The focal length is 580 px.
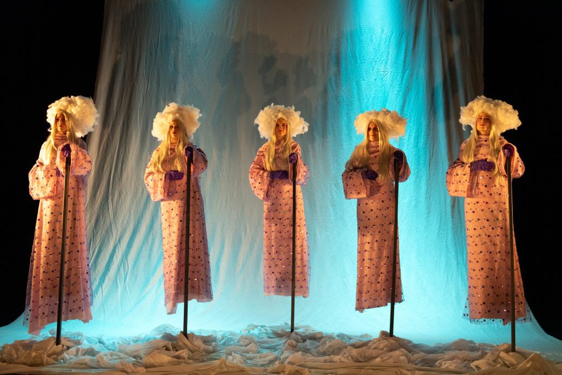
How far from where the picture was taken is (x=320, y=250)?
6113 mm

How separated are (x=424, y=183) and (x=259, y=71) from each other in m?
2.20

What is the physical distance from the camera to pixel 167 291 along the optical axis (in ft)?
16.6

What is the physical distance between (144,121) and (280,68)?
162 centimetres

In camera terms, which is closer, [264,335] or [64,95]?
[264,335]

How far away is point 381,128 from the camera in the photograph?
5188 mm

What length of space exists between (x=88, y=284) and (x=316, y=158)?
105 inches

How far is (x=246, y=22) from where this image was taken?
652 cm

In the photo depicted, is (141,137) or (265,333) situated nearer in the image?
(265,333)

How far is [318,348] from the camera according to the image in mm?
4602

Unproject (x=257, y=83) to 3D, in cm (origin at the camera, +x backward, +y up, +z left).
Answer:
(-644, 117, 26)

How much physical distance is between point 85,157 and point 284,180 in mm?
1787

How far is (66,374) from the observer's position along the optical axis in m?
3.94

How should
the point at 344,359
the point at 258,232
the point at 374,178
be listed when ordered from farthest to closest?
the point at 258,232
the point at 374,178
the point at 344,359

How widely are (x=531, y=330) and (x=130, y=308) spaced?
396 centimetres

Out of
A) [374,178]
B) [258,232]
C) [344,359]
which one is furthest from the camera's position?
[258,232]

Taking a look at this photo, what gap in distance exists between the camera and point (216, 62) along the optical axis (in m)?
6.47

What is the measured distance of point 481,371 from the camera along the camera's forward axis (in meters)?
3.87

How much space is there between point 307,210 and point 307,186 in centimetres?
26

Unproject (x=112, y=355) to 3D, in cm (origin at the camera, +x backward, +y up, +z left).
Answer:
(-442, -129, 129)

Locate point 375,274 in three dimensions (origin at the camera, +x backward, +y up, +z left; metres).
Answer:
(-5.02, -0.76, -0.82)

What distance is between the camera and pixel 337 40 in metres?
6.43

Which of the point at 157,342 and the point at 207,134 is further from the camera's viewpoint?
the point at 207,134
